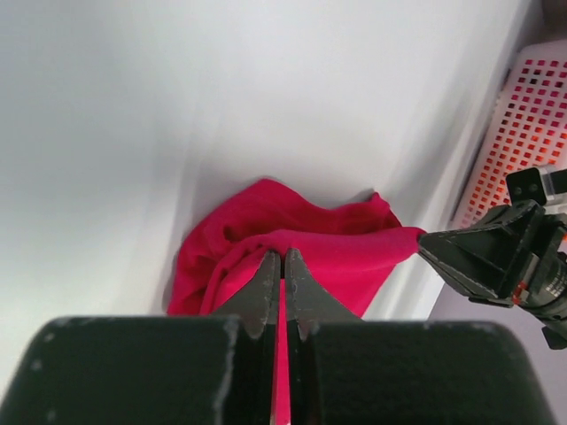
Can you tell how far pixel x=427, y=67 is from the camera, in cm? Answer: approximately 28.3 centimeters
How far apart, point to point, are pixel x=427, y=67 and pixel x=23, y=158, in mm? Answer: approximately 284 millimeters
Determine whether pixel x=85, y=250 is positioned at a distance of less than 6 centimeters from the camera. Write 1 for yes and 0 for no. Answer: 0
